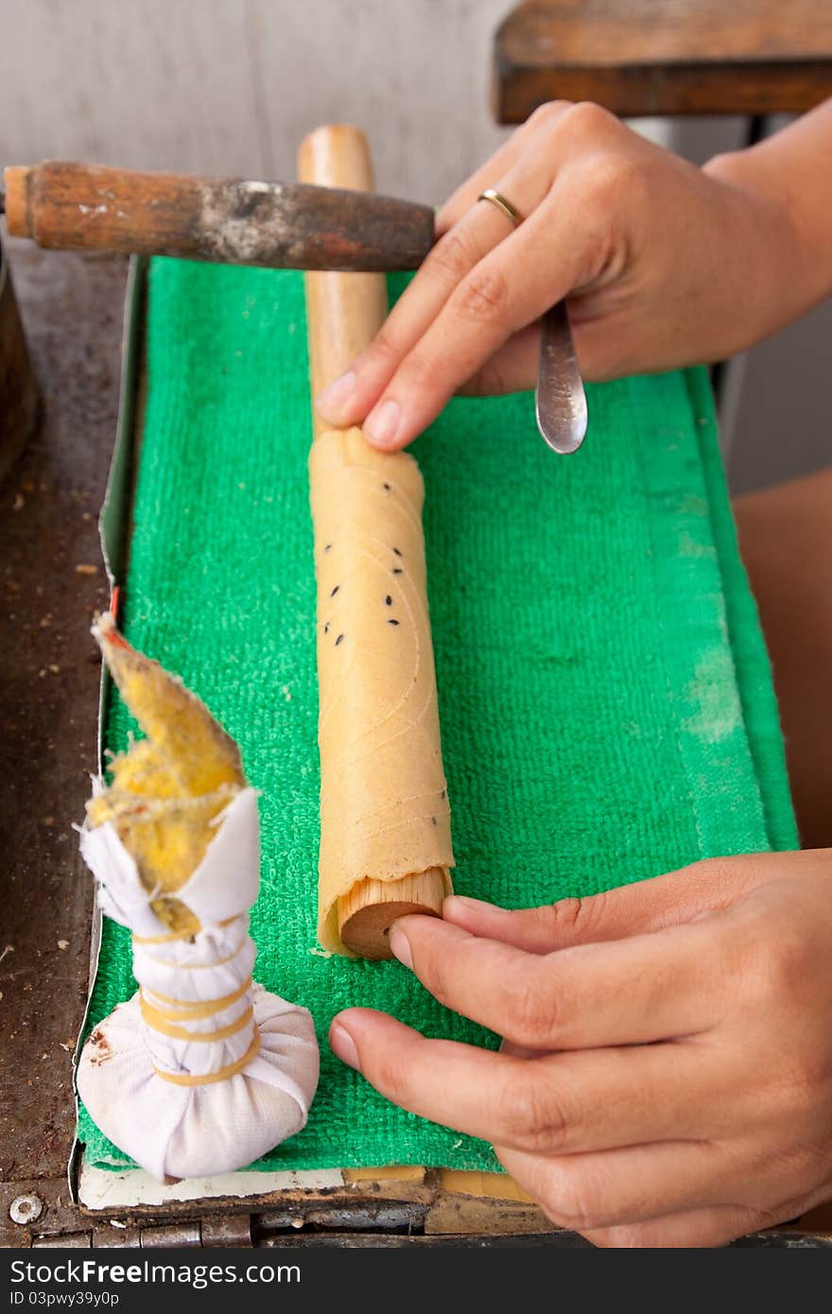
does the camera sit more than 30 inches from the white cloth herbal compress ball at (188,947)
no
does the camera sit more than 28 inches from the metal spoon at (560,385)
no
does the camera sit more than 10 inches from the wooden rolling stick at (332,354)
yes
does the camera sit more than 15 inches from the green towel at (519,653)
yes
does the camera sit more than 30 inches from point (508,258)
no
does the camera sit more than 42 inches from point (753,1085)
no
